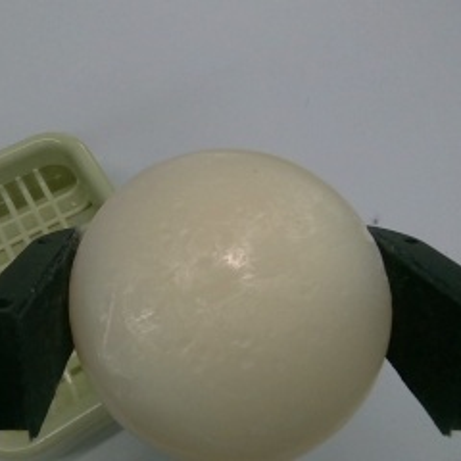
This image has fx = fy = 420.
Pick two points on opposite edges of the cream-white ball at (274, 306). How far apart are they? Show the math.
Physical span ≈ 6.0 cm
Opposite edges: (70, 306), (388, 306)
Span in the image = 388 − 70 = 318 px
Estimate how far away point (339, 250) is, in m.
0.076
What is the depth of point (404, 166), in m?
0.223
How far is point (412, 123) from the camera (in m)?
0.237
